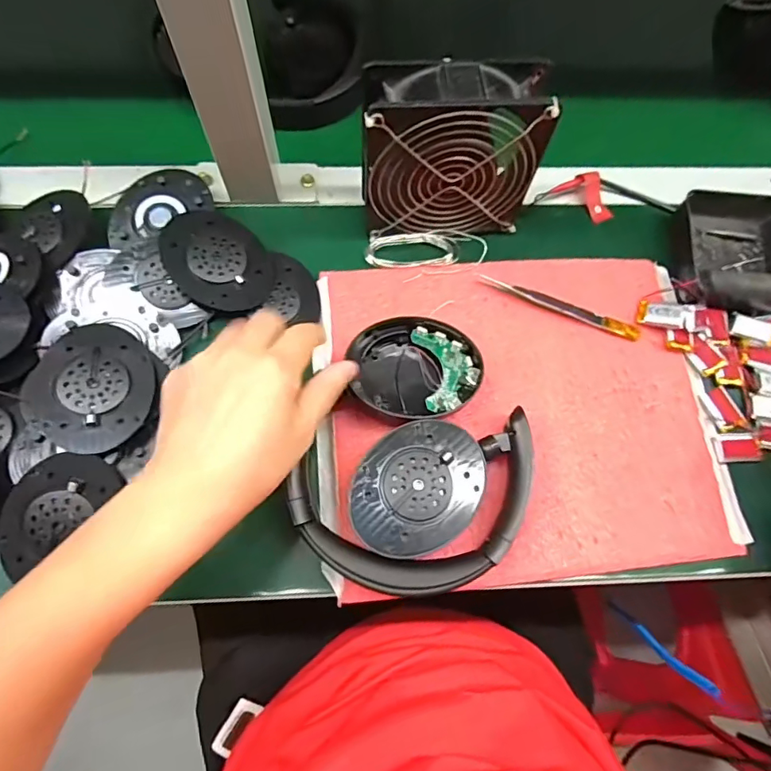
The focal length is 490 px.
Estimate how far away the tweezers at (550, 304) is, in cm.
37.0
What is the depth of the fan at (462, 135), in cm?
35.0
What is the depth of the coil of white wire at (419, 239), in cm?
38.4
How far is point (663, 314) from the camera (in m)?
0.369
